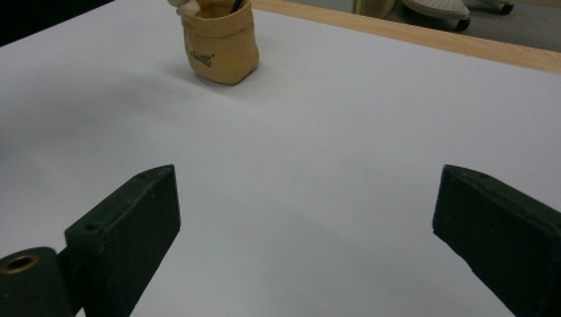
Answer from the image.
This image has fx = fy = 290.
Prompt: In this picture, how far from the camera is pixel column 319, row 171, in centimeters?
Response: 24.0 centimeters

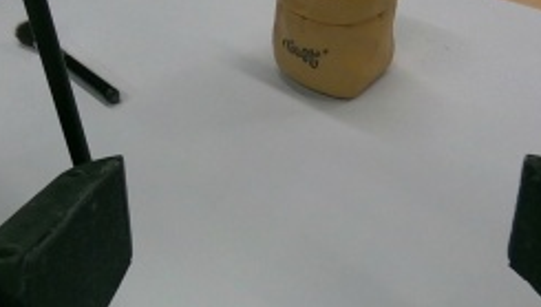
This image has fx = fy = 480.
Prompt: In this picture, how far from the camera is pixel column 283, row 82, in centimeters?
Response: 34.8 centimeters

